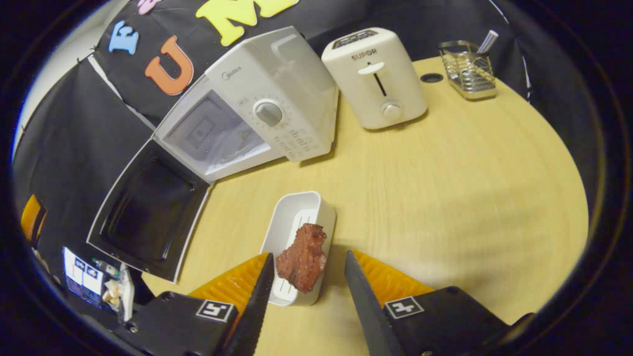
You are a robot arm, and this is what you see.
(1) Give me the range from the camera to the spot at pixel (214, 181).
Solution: 52.1cm from the camera.
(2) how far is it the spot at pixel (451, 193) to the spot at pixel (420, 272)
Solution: It comes to 10.1cm.
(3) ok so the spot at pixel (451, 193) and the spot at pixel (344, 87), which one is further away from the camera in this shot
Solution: The spot at pixel (344, 87) lies farther out.
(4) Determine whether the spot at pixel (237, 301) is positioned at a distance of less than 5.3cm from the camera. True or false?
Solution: False
